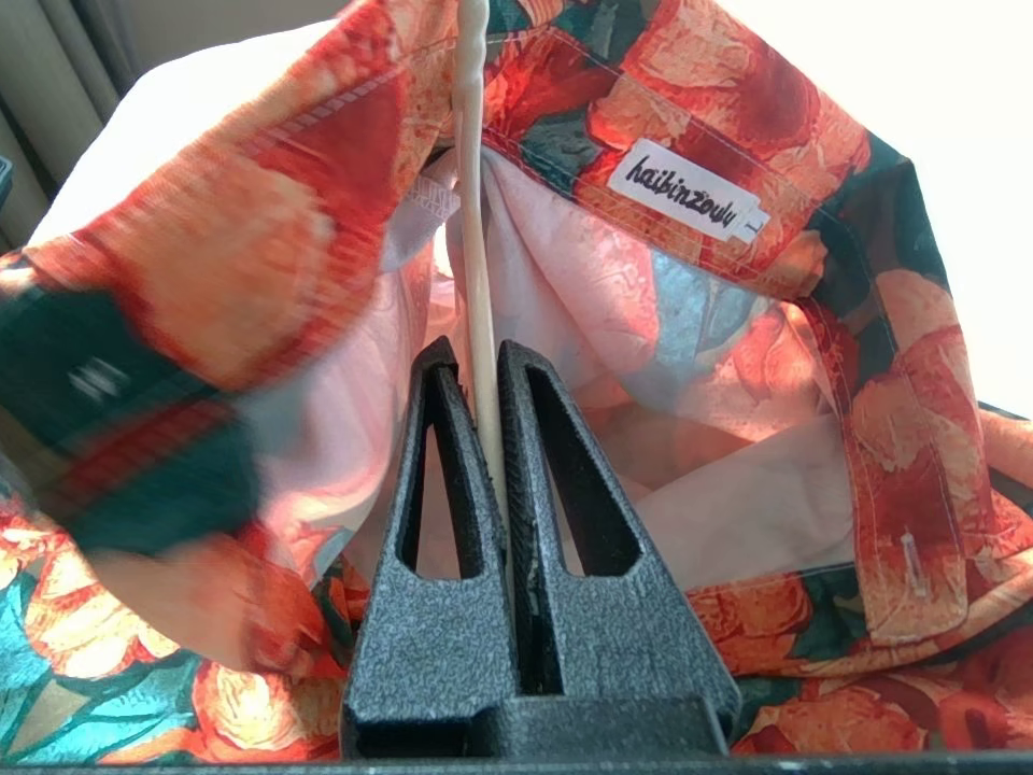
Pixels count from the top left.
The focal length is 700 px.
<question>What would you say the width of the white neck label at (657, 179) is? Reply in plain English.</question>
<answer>To fit around the white neck label at (657, 179), the fingers should spread 0.5 inches.</answer>
